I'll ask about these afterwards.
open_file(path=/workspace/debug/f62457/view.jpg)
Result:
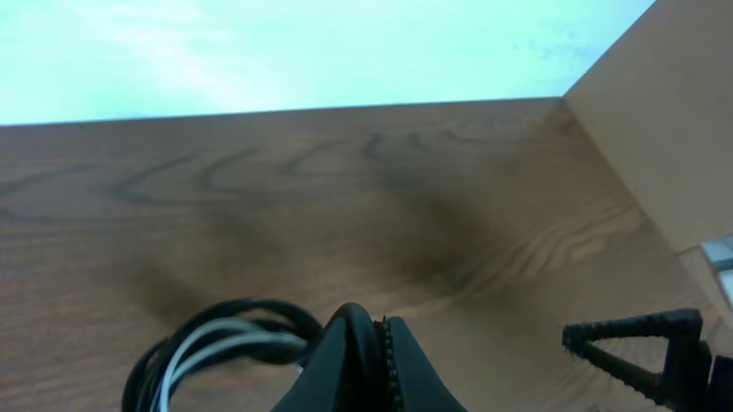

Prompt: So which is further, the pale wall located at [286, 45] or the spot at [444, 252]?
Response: the spot at [444, 252]

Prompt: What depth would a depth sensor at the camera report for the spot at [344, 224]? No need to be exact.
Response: 503 millimetres

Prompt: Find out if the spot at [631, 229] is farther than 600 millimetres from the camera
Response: yes

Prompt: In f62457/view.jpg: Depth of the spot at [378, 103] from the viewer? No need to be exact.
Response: 637 millimetres

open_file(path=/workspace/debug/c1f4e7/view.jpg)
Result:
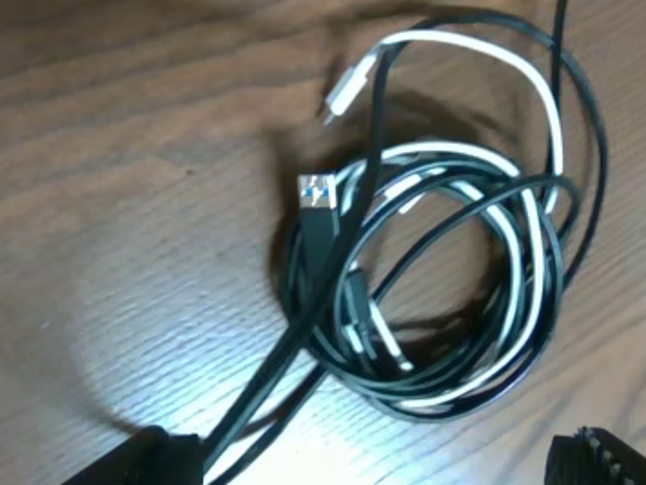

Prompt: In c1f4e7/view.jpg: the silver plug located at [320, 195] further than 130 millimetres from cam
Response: yes

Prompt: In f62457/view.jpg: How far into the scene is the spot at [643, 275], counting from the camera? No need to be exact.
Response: 658 millimetres

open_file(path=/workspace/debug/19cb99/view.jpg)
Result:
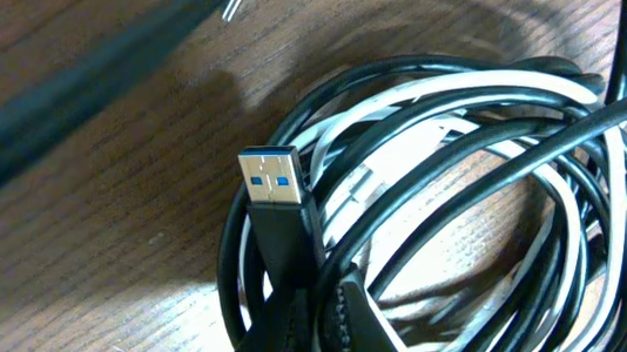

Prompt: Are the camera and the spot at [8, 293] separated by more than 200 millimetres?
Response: no

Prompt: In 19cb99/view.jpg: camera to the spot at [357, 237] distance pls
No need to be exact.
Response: 81 millimetres

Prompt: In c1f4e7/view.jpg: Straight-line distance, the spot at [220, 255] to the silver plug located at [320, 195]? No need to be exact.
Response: 45 millimetres

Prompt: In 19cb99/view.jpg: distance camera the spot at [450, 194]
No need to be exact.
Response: 113 millimetres

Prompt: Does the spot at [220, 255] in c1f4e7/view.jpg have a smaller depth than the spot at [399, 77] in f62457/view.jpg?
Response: yes

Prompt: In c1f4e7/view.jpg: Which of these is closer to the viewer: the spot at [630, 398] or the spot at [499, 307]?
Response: the spot at [499, 307]

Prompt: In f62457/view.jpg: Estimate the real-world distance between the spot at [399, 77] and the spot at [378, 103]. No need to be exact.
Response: 60 millimetres

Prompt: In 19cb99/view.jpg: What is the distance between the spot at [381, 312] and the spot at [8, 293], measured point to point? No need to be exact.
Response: 102 millimetres

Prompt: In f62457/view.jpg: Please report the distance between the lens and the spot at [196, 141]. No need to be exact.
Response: 489 millimetres

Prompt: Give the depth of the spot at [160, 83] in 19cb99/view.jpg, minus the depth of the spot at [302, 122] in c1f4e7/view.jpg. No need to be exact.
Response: -147 millimetres

